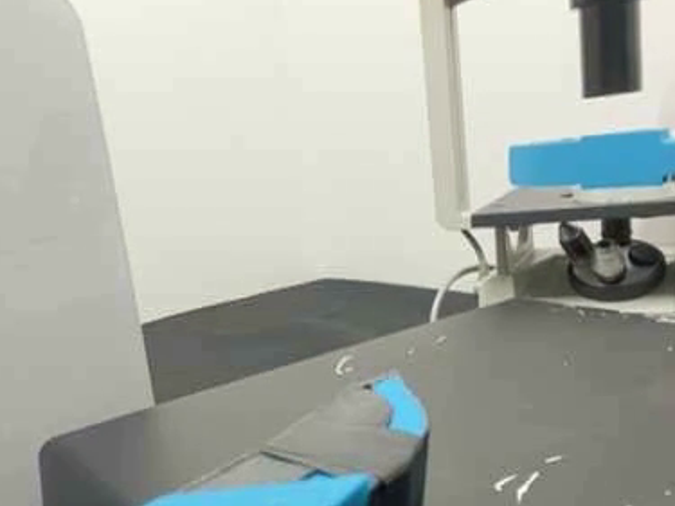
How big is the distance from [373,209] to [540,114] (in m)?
0.31

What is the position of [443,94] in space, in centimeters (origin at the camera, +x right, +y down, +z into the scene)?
(8.4, -12.5, 66.1)

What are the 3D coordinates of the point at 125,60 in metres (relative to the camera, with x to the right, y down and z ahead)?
(-0.299, -0.269, 1.138)

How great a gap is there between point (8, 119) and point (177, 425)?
17.2 centimetres

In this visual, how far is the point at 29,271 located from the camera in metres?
0.40

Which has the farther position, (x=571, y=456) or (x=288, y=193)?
(x=288, y=193)

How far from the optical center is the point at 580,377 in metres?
0.37

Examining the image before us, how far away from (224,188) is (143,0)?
289 millimetres

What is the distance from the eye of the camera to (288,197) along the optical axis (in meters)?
1.34

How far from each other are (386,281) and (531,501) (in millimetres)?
1007

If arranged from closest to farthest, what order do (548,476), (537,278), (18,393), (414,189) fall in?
(548,476) < (18,393) < (537,278) < (414,189)

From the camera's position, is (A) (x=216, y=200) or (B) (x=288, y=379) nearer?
(B) (x=288, y=379)

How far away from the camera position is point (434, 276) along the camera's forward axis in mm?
1203

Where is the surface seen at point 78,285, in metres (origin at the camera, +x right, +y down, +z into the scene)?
(-0.136, 0.017, 0.415)

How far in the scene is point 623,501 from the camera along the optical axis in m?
0.26

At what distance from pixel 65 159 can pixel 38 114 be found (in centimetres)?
2.5

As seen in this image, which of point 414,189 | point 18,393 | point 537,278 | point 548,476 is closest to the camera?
point 548,476

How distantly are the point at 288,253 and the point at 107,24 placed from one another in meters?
0.45

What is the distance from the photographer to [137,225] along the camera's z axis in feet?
3.77

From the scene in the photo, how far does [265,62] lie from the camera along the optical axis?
1309 mm

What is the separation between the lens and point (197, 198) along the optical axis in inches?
48.06

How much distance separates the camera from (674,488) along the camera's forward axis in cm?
26.4

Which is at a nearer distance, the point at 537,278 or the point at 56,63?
the point at 56,63
